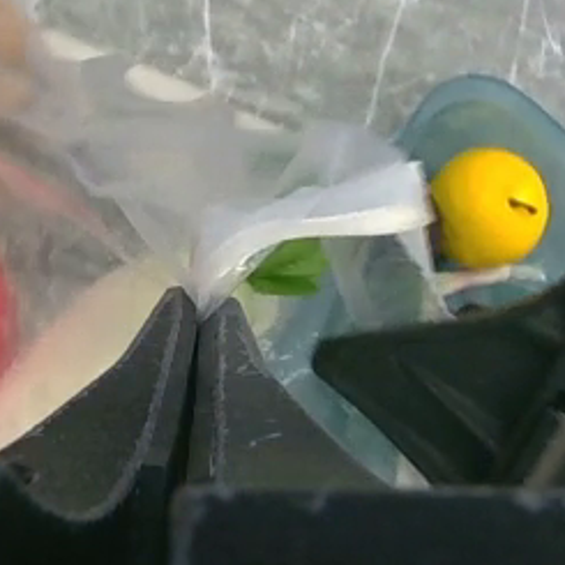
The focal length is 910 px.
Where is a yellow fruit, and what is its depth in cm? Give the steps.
Position in the image: (490, 197)
Opposite edges: (479, 147), (505, 264)
Span in pixels = sqrt((505 - 479)^2 + (264 - 147)^2) = 120 px
True span ≈ 7.8 cm
Depth = focal length * true span / span in pixels = 910 * 7.8 / 120 = 59.1 cm
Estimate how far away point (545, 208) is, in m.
0.591
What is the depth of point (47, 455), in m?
0.081
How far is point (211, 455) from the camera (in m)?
0.083
